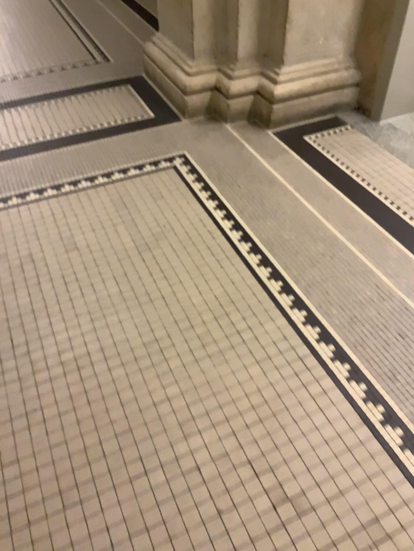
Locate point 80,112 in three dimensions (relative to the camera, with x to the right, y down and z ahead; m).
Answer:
(-0.77, -0.96, 2.81)

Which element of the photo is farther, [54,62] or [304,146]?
[54,62]

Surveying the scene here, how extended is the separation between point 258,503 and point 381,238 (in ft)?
3.87

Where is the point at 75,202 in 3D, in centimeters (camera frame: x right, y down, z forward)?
(-60, -31, 213)

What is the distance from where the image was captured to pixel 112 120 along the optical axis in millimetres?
2721

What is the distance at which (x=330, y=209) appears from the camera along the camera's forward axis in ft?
6.75

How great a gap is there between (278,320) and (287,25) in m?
1.55

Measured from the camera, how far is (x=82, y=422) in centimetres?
134

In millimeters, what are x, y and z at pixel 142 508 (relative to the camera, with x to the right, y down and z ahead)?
(-161, 604, 1170)

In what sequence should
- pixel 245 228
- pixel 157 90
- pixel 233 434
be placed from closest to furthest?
pixel 233 434
pixel 245 228
pixel 157 90

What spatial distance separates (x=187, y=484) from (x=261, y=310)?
2.12ft

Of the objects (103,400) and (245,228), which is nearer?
(103,400)

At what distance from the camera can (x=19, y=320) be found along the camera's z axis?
1.62 m

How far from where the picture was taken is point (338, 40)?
2438mm

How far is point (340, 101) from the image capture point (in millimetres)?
2576

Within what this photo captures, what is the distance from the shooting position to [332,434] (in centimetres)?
130

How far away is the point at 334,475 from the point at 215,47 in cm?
221

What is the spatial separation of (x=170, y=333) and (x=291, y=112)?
1.54 m

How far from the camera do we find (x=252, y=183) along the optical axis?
7.28 ft

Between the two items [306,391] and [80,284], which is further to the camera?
[80,284]

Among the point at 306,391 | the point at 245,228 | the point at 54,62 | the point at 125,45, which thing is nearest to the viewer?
the point at 306,391

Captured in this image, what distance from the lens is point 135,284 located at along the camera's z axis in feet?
5.69

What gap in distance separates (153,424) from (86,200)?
1188 millimetres
